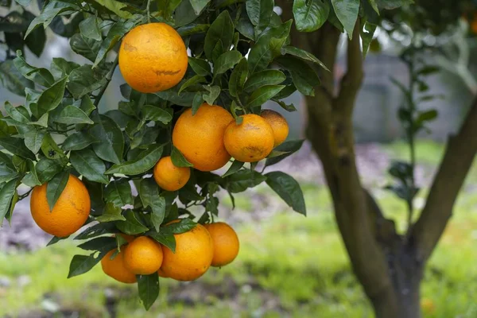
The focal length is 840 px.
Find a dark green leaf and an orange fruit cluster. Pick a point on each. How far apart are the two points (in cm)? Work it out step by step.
Dark green leaf: pixel (139, 162), depth ≈ 100.0 cm
Orange fruit cluster: pixel (176, 261), depth ≈ 105.3 cm
Offset across the image ≈ 13.1 cm
Depth offset = 105.3 - 100.0 = 5.3 cm
Total distance = √(offset across the image² + depth offset²) = √(13.1² + 5.3²) = 14.1 cm
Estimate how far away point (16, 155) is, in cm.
99.3
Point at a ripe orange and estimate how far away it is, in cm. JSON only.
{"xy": [153, 57], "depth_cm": 90.2}
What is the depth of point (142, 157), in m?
1.006
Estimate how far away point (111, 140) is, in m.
1.011
